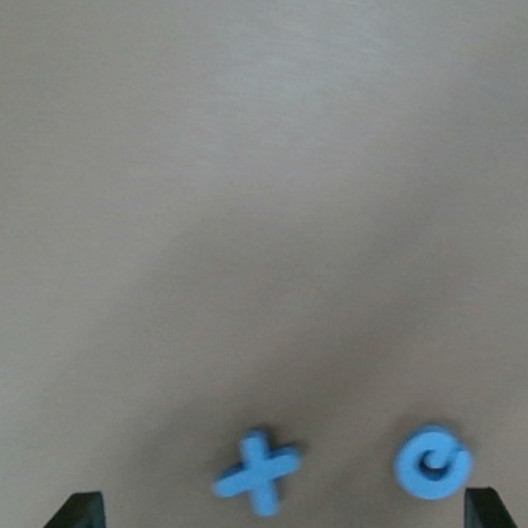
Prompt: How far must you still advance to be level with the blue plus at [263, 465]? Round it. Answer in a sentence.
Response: Along the tool axis, the blue plus at [263, 465] sits beyond the tool tip by 10cm.

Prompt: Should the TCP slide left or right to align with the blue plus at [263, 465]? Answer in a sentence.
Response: Measured against the claw, the blue plus at [263, 465] lies left.

